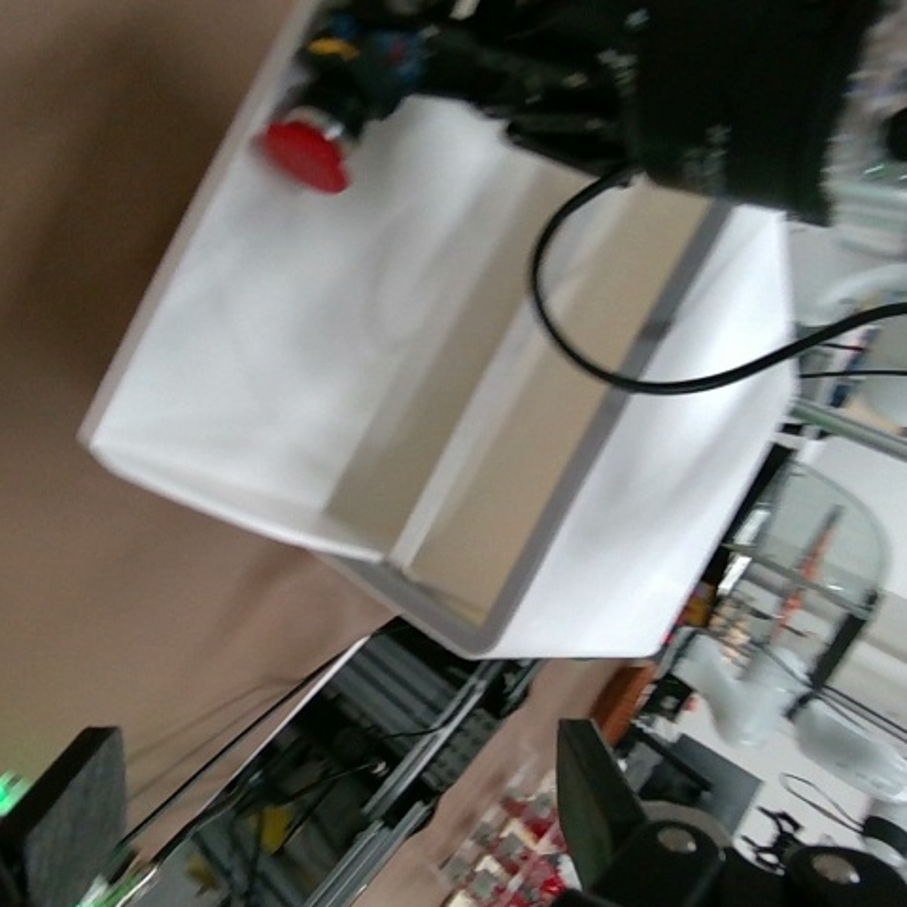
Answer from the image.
In the wrist cam view, is the drawer near (290, 359) up or down from where the gripper points, and by how much in cm? Answer in a sentence. -> You need 9.5 cm up.
Give me the side offset to the drawer near (290, 359), measured from the fingertips. Report lengths in cm. Tell me briefly. -> 4.0 cm to the left, approximately.
How far away along the pointing direction is the drawer near (290, 359) from the gripper fingertips in cm? Answer in a sentence. -> I'd say 20.8 cm.
